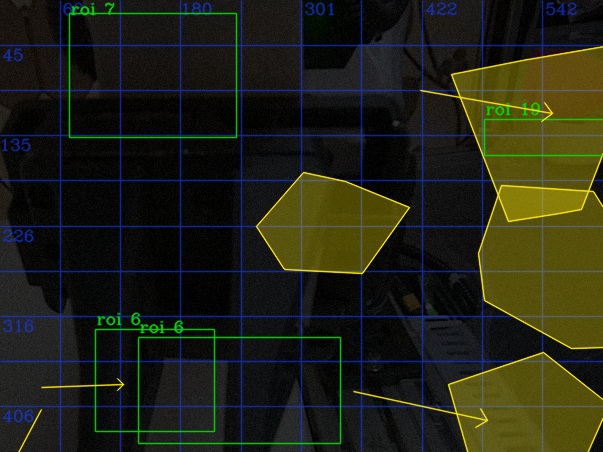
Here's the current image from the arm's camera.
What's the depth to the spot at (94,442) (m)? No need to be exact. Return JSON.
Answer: {"estimate_m": 0.10}
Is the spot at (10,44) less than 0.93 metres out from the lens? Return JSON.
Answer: {"estimate": true}
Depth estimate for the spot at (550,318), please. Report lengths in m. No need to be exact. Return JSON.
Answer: {"estimate_m": 0.46}
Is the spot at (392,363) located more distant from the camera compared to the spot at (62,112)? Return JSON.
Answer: {"estimate": true}
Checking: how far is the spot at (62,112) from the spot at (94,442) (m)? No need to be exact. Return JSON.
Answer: {"estimate_m": 0.09}
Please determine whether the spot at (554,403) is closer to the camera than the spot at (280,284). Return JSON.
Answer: {"estimate": false}
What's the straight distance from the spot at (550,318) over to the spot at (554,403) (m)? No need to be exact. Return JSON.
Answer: {"estimate_m": 0.09}
